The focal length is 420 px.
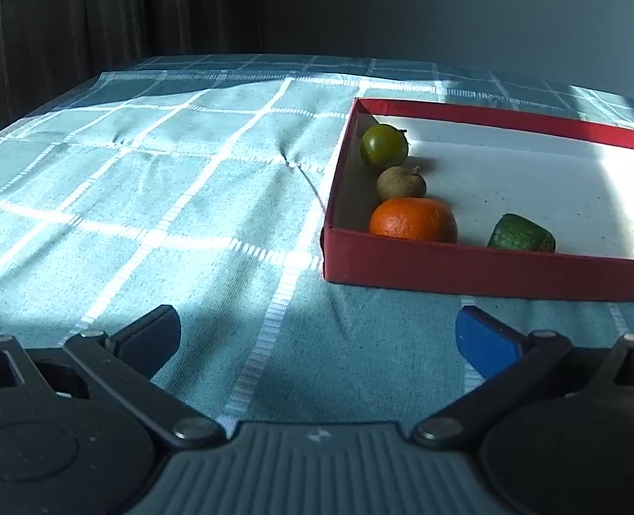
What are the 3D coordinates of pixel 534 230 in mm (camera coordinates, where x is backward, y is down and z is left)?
(-193, -11, -111)

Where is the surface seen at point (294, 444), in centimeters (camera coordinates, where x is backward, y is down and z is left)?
(-6.2, 3.0, 0.4)

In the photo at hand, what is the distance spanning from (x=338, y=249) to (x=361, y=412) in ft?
0.248

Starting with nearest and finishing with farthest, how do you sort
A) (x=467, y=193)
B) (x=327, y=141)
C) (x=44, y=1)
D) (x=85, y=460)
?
(x=85, y=460) → (x=467, y=193) → (x=327, y=141) → (x=44, y=1)

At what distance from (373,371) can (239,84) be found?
399mm

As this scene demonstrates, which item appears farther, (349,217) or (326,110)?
(326,110)

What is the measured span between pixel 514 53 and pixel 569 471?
1.177m

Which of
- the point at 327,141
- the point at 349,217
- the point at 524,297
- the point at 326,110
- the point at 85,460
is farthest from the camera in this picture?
the point at 326,110

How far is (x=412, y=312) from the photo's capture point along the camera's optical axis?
0.194 meters

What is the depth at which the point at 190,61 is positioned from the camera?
1.887ft

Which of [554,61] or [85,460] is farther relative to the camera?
[554,61]

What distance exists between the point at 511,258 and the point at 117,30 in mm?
885

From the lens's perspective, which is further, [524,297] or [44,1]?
[44,1]

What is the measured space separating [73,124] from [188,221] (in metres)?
0.255

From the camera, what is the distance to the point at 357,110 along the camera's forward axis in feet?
1.054

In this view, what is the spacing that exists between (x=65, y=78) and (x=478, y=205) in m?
0.878

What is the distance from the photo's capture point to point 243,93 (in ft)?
1.411

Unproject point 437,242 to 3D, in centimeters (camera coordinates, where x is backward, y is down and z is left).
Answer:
(-19.0, -0.6, -5.6)

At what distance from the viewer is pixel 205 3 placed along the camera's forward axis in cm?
99.2

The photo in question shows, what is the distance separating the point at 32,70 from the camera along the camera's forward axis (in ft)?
2.170

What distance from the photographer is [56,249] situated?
0.223 m

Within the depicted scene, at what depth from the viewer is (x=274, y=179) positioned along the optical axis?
0.937 ft

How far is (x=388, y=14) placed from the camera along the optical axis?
40.47 inches
